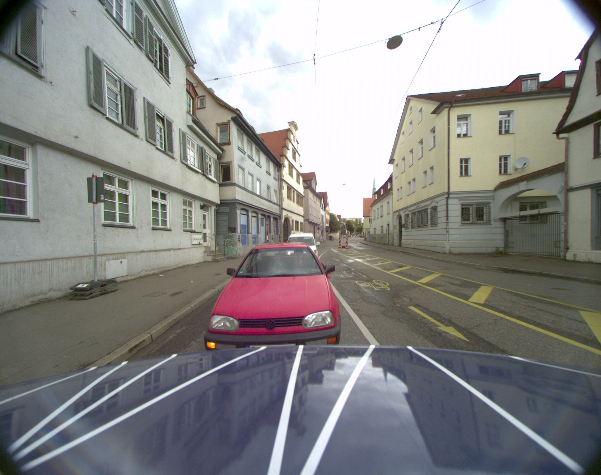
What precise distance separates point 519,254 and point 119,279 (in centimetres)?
2271

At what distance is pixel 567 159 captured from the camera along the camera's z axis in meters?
10.5

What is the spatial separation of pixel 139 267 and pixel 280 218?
17.3m

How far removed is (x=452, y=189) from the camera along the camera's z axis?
1533 centimetres

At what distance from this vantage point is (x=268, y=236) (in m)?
20.8

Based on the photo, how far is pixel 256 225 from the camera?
17.8 metres

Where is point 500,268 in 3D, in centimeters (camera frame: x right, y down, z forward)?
(956, 136, 1017)

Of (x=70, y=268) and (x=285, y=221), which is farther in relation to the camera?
(x=285, y=221)

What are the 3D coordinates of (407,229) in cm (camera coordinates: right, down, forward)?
(1154, -111, 2312)

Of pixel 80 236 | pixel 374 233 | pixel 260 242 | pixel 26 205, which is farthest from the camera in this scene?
pixel 374 233

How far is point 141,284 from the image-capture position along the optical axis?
280 inches

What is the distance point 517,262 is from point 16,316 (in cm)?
1861

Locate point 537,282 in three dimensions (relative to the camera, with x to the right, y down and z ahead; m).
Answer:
(8.18, 1.48, 7.32)

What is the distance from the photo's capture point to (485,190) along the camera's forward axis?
1504 centimetres

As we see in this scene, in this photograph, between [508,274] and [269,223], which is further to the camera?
[269,223]

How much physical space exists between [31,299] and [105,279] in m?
1.61

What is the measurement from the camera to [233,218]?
14175 millimetres

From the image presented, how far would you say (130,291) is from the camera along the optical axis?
6131mm

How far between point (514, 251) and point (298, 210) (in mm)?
23134

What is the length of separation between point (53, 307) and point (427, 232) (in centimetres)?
2164

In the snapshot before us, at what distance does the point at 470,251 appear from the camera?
50.1 ft

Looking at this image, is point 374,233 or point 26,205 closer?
point 26,205

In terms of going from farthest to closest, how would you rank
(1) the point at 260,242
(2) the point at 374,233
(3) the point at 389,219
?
(2) the point at 374,233 > (3) the point at 389,219 > (1) the point at 260,242
